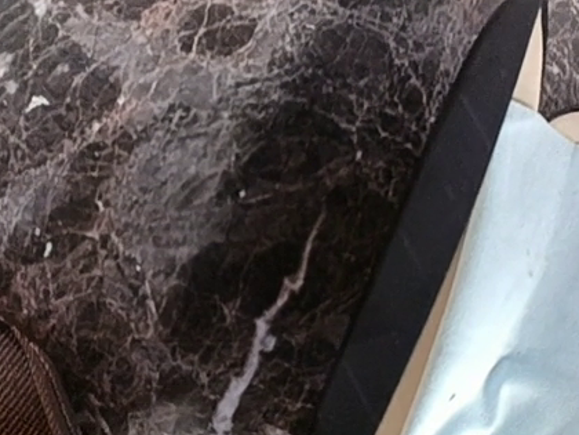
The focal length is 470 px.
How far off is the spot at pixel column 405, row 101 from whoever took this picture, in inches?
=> About 5.0 inches.
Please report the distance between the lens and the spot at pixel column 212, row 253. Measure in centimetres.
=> About 11.7 centimetres.
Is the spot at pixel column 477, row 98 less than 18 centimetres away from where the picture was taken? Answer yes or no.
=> Yes.
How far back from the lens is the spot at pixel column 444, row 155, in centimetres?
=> About 8.2 centimetres.
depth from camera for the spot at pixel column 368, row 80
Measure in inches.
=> About 4.9 inches.
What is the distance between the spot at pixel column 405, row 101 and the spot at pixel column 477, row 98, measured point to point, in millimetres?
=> About 48 millimetres.
